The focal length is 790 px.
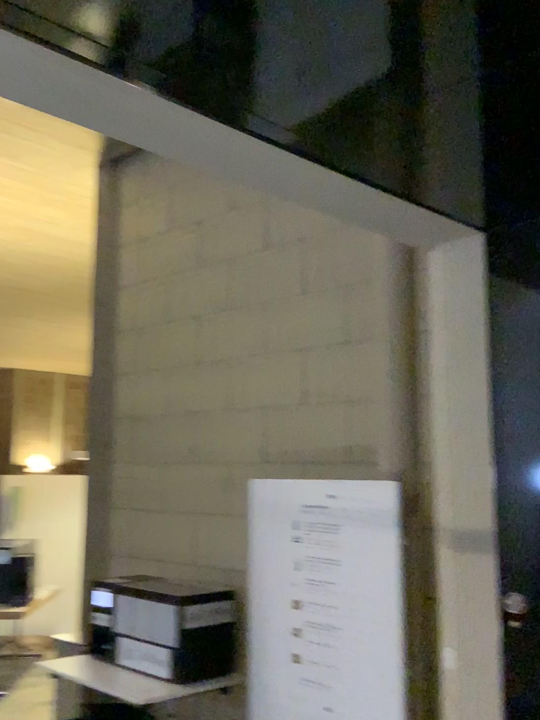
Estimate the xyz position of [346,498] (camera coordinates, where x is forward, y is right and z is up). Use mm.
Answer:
(4305, 415, -756)

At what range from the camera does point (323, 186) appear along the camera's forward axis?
9.12ft

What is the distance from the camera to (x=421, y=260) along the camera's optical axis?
4207 mm

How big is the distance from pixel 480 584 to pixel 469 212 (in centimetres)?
160

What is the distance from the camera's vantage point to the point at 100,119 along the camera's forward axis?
2252mm

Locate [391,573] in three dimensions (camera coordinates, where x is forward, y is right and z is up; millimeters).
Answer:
(3978, 607, -1071)

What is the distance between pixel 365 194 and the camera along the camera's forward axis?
2.86m

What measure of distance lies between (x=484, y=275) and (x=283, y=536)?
2116mm

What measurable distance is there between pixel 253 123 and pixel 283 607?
125 inches

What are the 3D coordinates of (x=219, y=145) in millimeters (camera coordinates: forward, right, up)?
(2498, -159, 679)

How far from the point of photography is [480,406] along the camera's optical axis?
3.38m

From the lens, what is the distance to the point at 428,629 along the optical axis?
394 cm

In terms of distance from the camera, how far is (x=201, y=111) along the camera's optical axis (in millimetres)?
2245

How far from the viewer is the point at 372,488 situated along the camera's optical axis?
4.14 metres

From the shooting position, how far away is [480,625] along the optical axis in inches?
129

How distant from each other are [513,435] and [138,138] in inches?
74.9
